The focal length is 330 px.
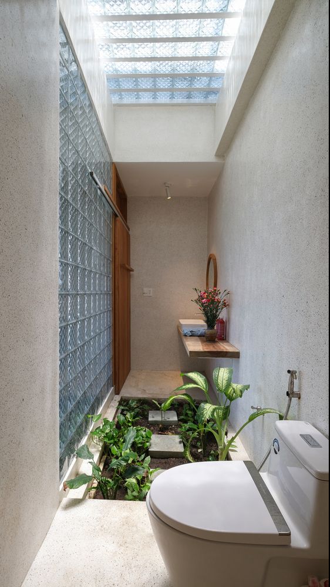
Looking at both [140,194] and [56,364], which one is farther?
[140,194]

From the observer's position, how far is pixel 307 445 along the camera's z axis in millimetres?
988

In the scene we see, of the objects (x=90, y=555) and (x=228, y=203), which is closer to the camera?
(x=90, y=555)

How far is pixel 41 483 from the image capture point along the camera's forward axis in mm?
1270

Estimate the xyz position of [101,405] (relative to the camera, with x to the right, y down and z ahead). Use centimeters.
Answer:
(-48, 85, 250)

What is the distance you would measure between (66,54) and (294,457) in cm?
197

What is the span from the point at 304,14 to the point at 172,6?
40.2 inches

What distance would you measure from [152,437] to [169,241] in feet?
7.82

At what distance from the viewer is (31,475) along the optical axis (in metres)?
1.16

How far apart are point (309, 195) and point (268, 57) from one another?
0.97 meters

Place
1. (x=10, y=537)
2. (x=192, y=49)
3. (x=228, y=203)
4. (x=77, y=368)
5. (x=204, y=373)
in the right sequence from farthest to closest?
(x=204, y=373) > (x=228, y=203) > (x=192, y=49) > (x=77, y=368) > (x=10, y=537)

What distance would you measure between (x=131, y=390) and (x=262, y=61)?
274 cm

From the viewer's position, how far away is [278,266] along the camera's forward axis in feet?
4.87

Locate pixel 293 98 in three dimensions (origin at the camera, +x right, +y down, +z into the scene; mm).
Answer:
(515, -784, 1329)

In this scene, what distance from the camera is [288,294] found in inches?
53.6

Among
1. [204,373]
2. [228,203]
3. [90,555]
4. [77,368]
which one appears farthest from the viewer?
[204,373]

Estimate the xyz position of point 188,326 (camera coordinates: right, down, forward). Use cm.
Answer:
(23, 32, 330)

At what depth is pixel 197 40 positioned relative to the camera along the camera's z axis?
2.10 metres

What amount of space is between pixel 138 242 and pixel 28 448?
3.12 m

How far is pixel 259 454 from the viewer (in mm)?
1712

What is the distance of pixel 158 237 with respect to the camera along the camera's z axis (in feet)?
13.2

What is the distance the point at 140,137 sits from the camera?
303cm
